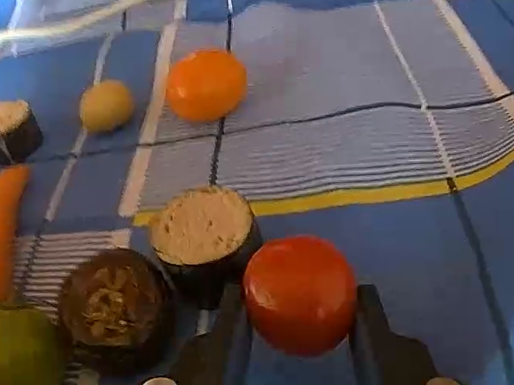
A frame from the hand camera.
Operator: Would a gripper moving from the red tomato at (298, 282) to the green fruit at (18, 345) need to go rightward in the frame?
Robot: no
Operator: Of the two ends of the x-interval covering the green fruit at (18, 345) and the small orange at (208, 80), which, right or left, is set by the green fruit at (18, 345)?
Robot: left
